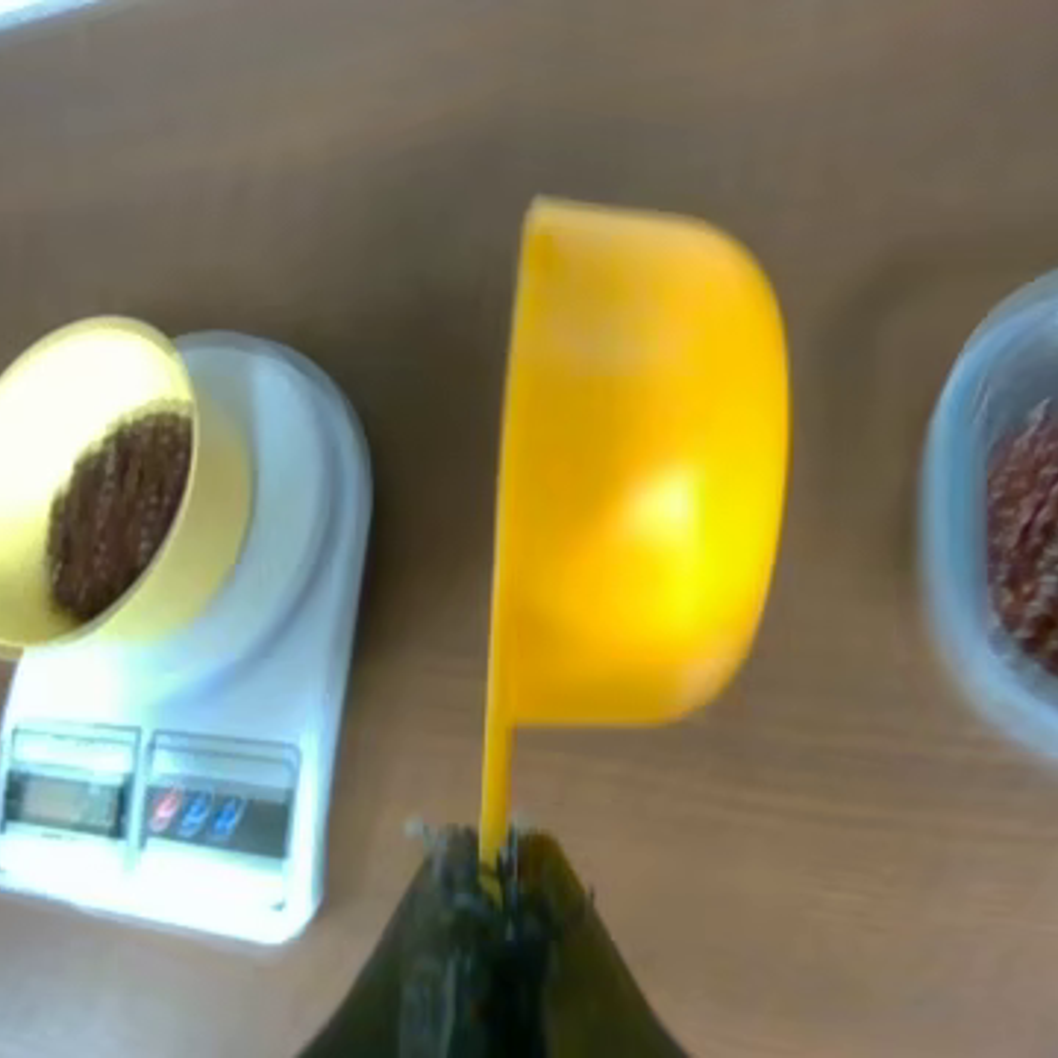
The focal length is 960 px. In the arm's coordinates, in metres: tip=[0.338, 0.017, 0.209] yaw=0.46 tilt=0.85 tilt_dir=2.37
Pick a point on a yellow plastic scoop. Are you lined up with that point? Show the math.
Yellow plastic scoop: pixel (645, 386)
Spot straight below the gripper: (770, 882)
Error right in the picture ≈ 0.015 m, ignoring height (the point only appears left of the landing spot because of the viewpoint)
Error up in the picture ≈ 0.054 m
Picture right, in the arm's axes = (cos(yaw), sin(yaw)) = (cos(0.46), sin(0.46)) = (0.896, 0.444)
Picture up, in the arm's axes = (-sin(yaw), cos(yaw)) = (-0.444, 0.896)
Move = error right * picture right + error up * picture up = 0.015 * (0.896, 0.444) + 0.054 * (-0.444, 0.896) = (-0.011, 0.055) m
Target = tip + move = (0.338, 0.017) + (-0.011, 0.055) = (0.327, 0.072) m
Distance to move = sqrt((-0.011)^2 + 0.055^2) = 0.056 m
Lined up (within 0.02 m)? 0.056 >= 0.02, so no
